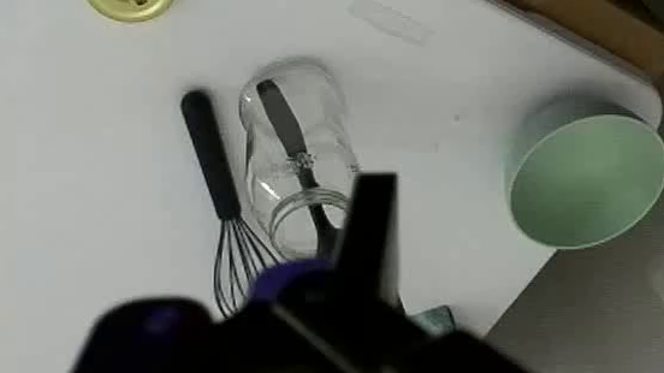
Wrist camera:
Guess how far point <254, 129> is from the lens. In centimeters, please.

70.1 cm

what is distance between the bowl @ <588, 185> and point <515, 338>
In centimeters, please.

54.7 cm

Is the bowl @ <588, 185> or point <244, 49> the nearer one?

Point <244, 49>

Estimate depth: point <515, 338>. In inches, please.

52.3 in

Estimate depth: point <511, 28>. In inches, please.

28.7 in

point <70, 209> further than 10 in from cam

Yes

